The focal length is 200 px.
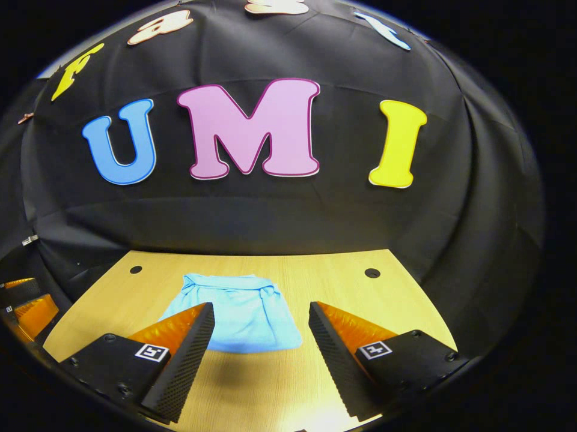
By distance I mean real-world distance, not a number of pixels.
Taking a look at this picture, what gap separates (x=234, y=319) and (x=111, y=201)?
60.1 cm

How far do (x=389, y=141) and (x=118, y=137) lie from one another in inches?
32.63

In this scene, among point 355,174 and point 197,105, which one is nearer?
point 197,105

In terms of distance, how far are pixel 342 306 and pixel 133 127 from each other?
84.6 cm

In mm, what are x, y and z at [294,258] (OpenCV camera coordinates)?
(26, 175, 688)

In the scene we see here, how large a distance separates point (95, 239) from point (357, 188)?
40.19 inches

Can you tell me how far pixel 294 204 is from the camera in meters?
0.573

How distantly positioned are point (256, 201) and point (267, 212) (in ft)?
0.174

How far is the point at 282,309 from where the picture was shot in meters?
0.451

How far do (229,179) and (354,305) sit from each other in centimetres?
53.1

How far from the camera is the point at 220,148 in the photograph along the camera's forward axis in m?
0.464

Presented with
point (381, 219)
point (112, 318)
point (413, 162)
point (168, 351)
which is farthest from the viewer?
point (381, 219)

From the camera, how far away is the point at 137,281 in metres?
0.469

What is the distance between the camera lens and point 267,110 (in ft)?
1.398

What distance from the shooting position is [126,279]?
0.464 meters

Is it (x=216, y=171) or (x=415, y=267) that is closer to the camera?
(x=216, y=171)

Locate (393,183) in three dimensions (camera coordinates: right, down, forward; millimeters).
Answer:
(344, -117, 554)

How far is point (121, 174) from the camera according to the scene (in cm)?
42.8

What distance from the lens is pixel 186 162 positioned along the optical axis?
473 millimetres

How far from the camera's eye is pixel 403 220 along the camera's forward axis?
64.5cm

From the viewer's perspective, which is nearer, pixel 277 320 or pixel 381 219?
pixel 277 320

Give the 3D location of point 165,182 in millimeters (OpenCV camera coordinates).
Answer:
(-367, -122, 490)

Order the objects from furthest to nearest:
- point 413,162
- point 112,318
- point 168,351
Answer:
point 413,162 → point 112,318 → point 168,351
